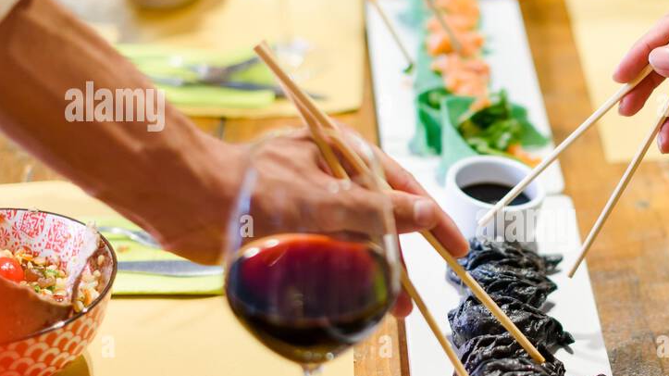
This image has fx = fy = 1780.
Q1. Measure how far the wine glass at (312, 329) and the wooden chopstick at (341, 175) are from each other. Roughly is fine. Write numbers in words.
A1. ninety-seven millimetres

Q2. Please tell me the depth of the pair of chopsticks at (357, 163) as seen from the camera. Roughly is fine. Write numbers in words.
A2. eight hundred fifty-four millimetres

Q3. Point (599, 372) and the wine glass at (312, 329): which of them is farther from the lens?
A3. point (599, 372)

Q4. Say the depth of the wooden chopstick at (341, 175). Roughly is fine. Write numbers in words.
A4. eight hundred seventy-four millimetres

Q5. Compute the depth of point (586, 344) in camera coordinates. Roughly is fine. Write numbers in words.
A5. nine hundred ninety-two millimetres

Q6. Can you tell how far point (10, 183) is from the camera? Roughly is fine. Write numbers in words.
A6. one thousand seventy-six millimetres

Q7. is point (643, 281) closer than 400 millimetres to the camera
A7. no

